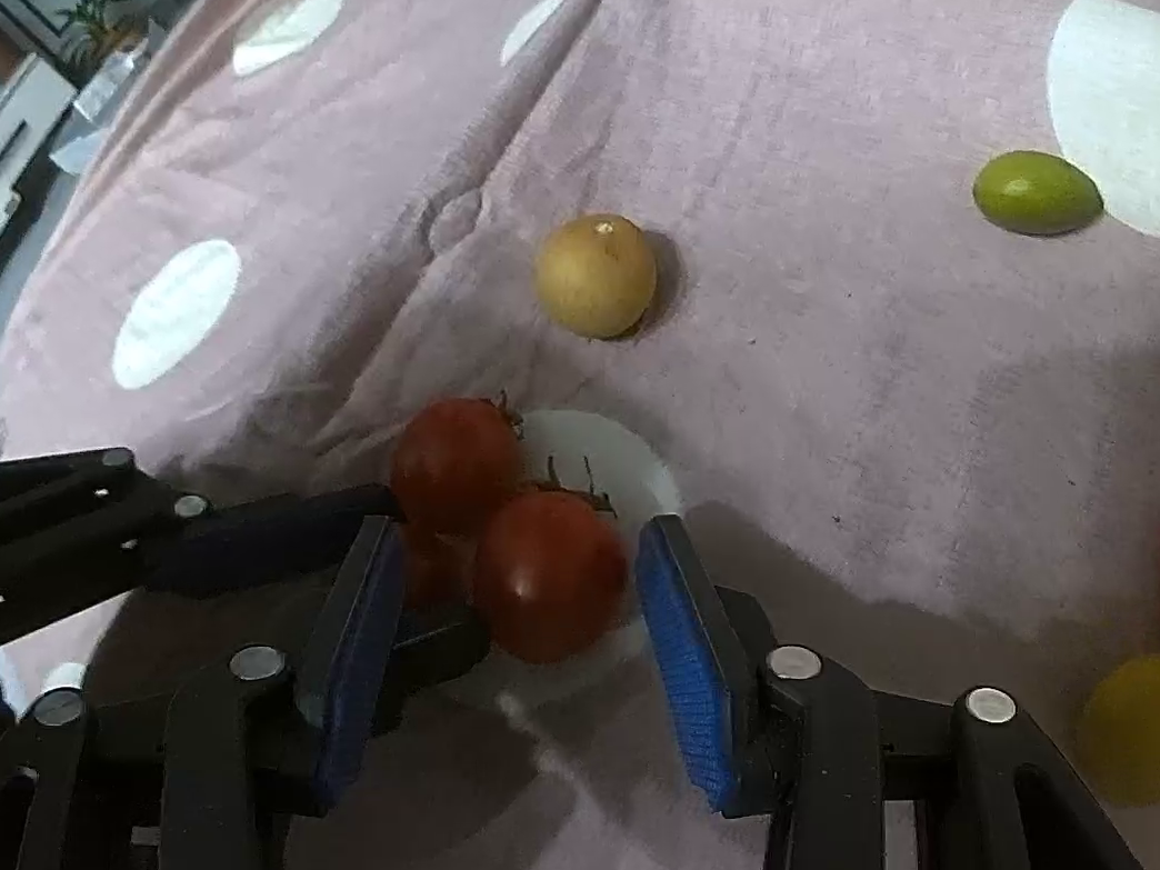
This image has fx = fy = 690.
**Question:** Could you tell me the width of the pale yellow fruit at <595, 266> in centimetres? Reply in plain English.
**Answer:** The pale yellow fruit at <595, 266> is approximately 2.7 centimetres in width.

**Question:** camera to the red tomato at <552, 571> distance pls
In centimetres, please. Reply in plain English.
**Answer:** The depth of the red tomato at <552, 571> is 11.5 centimetres.

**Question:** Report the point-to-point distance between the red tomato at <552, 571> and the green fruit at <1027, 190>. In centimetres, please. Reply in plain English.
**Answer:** The distance from the red tomato at <552, 571> to the green fruit at <1027, 190> is 12.9 centimetres.

